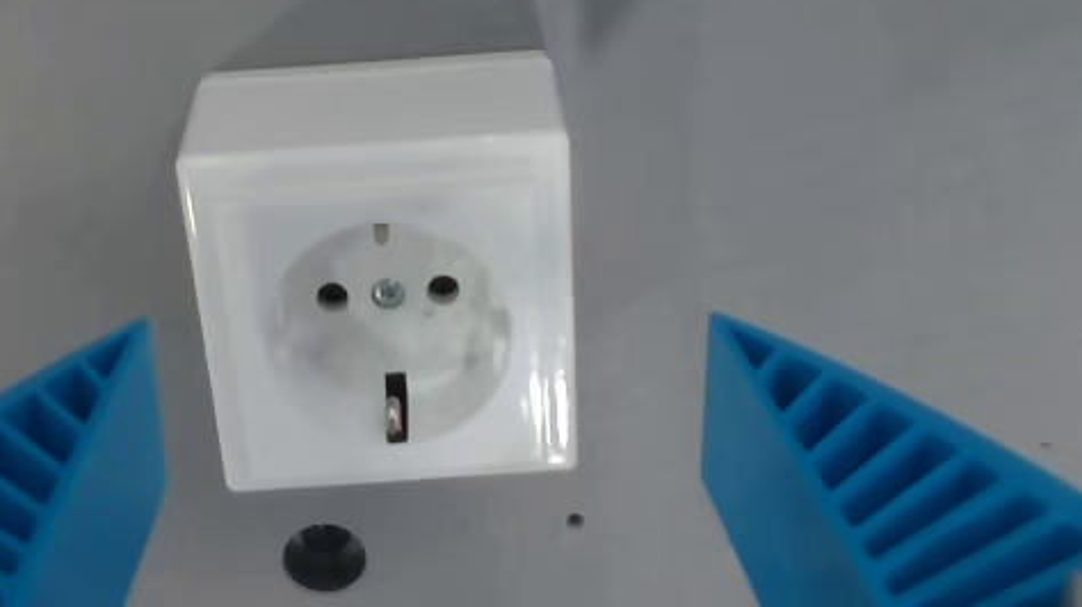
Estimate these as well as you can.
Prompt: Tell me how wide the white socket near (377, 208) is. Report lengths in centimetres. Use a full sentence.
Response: The white socket near (377, 208) is approximately 5.9 centimetres in width.

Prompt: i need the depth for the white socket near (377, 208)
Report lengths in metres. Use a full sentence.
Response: In camera coordinates, the white socket near (377, 208) has a depth of 0.213 metres.

